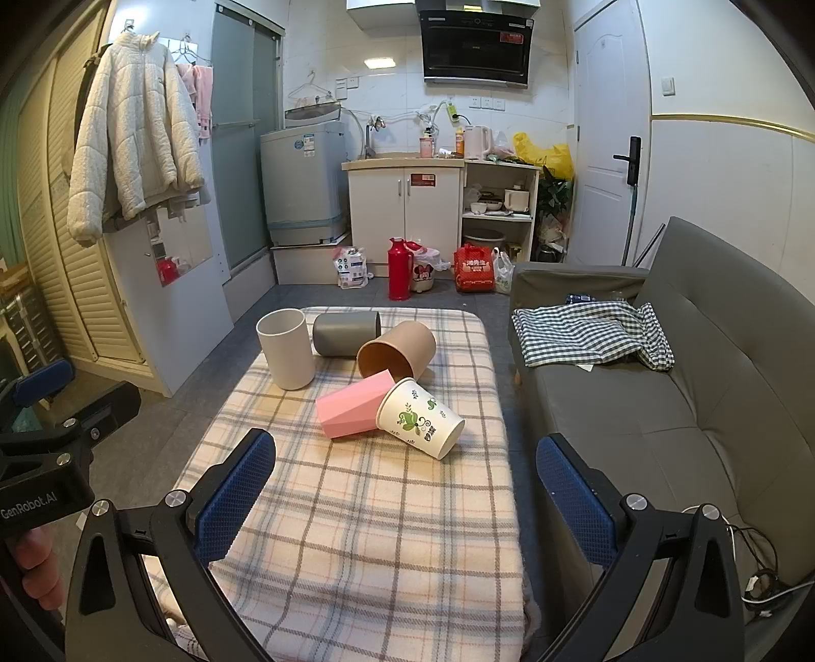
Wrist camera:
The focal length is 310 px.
Query: width of the pink cup at (349, 410) (centimeters)? Number only.
Result: 5.6
Query: Could you figure out which of the checked cloth at (598, 332) and the pink cup at (349, 410) is farther away?
Result: checked cloth
